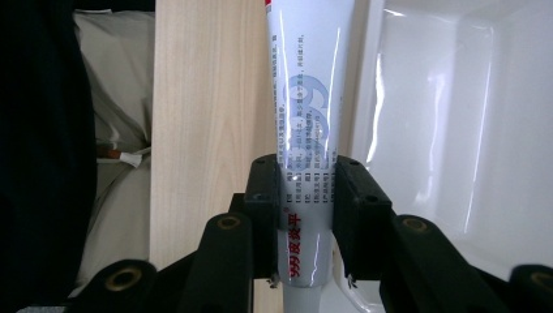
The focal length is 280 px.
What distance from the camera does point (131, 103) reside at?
34.5cm

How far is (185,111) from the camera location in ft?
0.861

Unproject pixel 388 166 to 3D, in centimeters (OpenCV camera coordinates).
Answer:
(10.9, 1.0, 27.5)

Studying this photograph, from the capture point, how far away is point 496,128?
11.02 inches

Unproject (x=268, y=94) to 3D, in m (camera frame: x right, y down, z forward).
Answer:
(-0.008, -0.058, 0.266)

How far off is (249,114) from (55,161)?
19.9 cm

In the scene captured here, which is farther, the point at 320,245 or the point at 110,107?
the point at 110,107

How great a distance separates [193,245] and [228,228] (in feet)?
0.729

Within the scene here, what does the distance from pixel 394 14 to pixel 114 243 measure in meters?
0.396

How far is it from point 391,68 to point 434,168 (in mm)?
107

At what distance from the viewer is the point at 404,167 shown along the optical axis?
10.89 inches

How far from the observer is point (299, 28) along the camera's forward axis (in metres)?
0.084

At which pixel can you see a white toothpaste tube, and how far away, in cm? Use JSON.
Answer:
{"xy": [307, 98], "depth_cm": 8.8}

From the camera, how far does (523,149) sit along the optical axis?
0.926 ft

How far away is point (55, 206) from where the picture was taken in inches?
11.13

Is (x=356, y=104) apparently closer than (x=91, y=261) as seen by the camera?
Yes

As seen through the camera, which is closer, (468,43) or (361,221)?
(361,221)

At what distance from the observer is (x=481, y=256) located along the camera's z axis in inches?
11.36
